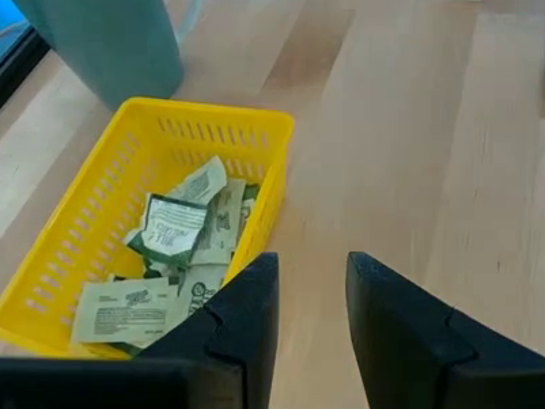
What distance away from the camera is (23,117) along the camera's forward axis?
37.5 centimetres

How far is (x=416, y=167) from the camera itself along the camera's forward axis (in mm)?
271

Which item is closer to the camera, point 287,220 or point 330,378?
point 330,378

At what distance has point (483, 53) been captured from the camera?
311 mm

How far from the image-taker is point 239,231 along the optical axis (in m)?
0.26

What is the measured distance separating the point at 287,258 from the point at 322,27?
20.8 cm

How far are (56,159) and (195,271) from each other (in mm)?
174

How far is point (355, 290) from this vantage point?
9.4 cm

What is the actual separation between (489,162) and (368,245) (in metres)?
0.09

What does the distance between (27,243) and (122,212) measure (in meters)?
0.08

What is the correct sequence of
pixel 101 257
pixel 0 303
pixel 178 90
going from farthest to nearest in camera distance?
pixel 178 90
pixel 101 257
pixel 0 303

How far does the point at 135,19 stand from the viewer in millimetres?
288

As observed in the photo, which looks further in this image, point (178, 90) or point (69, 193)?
point (178, 90)

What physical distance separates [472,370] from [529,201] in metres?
0.23

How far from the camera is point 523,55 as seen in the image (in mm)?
303

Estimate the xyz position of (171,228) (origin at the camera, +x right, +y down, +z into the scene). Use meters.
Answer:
(-0.058, 0.014, 0.250)

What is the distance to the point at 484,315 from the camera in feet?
0.72

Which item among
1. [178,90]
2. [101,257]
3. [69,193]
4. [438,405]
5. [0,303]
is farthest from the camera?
[178,90]

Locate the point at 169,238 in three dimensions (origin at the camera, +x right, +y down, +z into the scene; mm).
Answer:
(-59, 19, 248)

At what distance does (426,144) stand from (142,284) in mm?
191

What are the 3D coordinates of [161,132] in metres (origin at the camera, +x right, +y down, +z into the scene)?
(-0.071, -0.046, 0.276)

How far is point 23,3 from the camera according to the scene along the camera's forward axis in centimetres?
26.3

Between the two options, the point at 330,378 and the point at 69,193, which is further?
the point at 69,193
